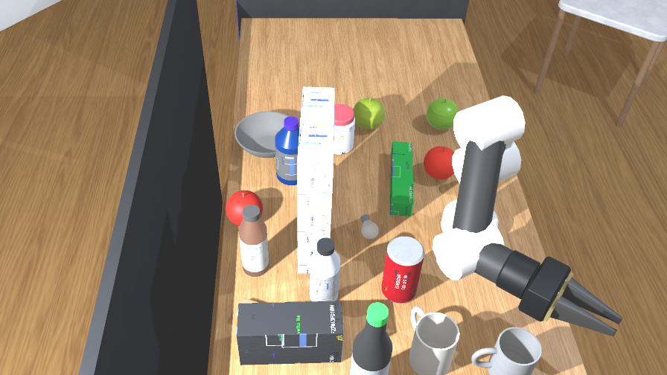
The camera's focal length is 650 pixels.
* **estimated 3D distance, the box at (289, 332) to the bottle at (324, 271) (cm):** 12.8
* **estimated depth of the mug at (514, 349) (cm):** 112.7
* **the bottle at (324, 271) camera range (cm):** 111.9
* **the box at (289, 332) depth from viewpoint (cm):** 104.4
